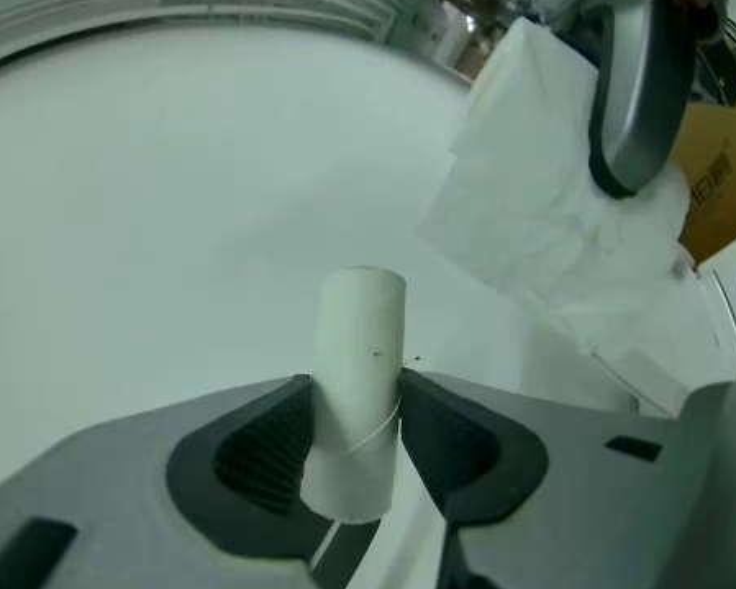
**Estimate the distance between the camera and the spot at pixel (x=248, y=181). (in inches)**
11.4 in from the camera.

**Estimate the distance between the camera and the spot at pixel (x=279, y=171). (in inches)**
12.7 in from the camera.

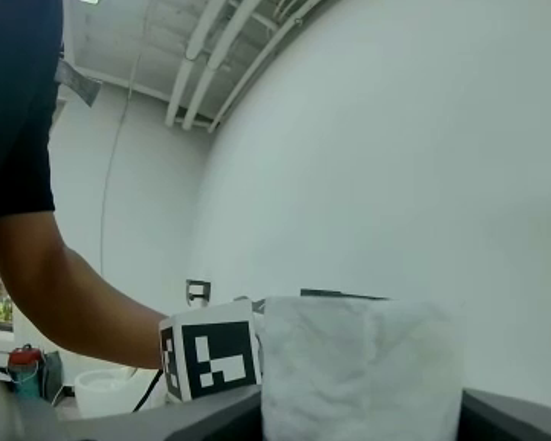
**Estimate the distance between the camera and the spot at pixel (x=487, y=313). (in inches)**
6.5 in from the camera.

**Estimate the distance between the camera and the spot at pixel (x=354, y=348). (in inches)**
2.4 in from the camera.

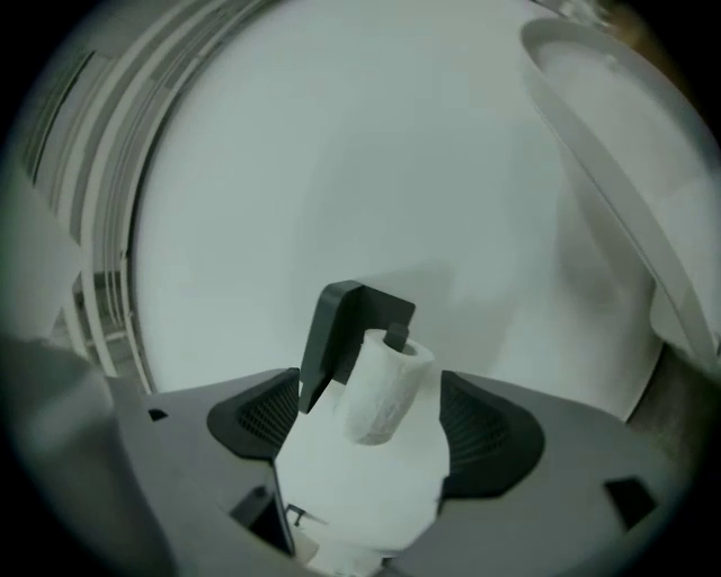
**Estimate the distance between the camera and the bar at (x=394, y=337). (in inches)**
5.7 in from the camera.

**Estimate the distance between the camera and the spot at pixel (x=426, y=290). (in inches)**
8.8 in from the camera.

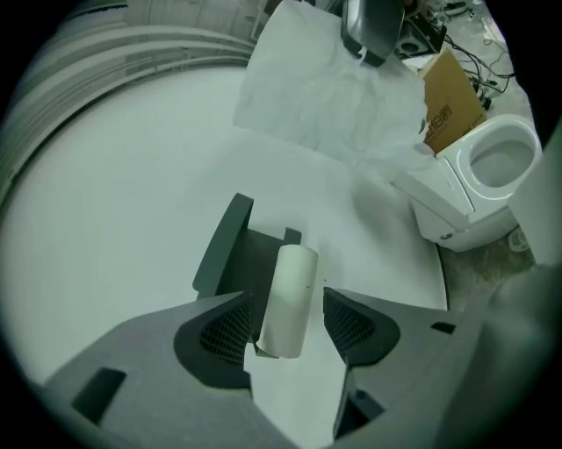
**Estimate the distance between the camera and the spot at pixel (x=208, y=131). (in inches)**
12.1 in from the camera.

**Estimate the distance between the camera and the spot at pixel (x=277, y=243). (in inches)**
8.9 in from the camera.

